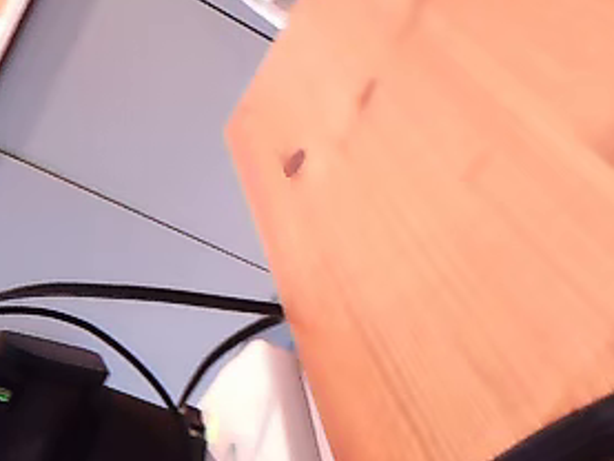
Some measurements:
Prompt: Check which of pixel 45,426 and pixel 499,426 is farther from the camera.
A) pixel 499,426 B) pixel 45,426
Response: B

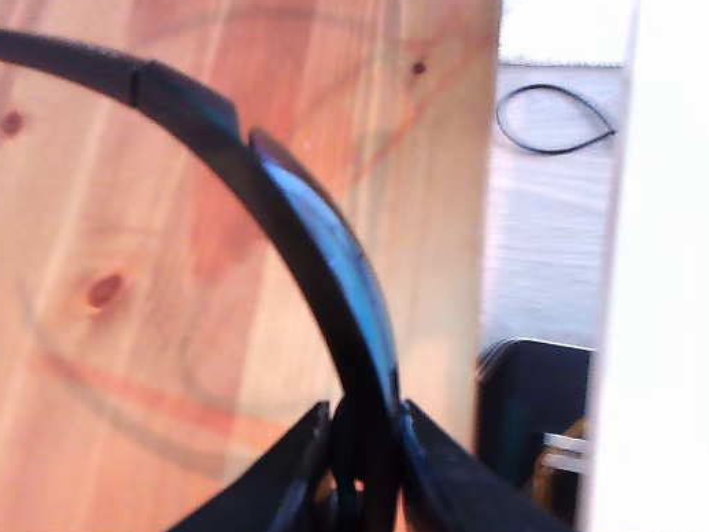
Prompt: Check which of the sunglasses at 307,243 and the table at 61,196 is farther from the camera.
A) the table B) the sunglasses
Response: A

